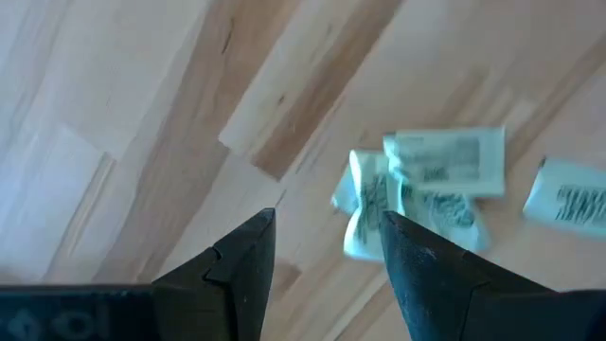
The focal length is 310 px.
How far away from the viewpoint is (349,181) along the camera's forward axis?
17.5 cm

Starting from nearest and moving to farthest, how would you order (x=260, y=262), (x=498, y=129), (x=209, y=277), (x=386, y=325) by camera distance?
(x=209, y=277)
(x=260, y=262)
(x=498, y=129)
(x=386, y=325)

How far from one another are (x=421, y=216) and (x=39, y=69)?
24.0 cm

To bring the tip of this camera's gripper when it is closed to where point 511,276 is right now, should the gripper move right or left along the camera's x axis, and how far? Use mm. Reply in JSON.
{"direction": "right", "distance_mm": 33}

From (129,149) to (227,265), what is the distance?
0.505ft

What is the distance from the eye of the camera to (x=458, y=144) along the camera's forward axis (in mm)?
161

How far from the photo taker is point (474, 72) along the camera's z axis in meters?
0.157

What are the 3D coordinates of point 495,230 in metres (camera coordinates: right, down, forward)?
(0.108, 0.032, 0.173)

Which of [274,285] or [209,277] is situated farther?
[274,285]

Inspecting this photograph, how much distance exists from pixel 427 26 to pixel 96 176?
0.696ft

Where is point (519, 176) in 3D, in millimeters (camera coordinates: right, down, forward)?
(117, 1, 166)

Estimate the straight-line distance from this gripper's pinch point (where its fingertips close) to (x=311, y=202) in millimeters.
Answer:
72

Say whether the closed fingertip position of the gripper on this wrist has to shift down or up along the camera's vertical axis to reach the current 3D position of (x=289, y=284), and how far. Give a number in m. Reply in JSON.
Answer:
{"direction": "down", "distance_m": 0.051}

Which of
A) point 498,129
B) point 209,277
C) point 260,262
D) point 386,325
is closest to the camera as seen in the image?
point 209,277

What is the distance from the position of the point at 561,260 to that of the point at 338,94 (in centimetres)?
15.8

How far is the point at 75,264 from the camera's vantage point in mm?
207

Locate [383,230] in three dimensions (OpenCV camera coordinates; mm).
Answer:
(27, 20, 107)

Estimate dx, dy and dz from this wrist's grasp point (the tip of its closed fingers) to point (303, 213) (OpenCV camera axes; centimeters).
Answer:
(-1.1, 0.4, 7.3)

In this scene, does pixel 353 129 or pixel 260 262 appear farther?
pixel 353 129

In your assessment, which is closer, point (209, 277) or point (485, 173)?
point (209, 277)

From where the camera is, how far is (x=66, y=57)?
0.178 meters

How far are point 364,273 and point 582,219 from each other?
0.405ft

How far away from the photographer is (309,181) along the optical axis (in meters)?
0.178

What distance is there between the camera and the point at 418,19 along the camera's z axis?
0.507ft

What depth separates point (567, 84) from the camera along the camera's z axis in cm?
15.4

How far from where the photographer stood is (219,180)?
18.4 centimetres

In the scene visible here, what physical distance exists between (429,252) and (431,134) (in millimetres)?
104
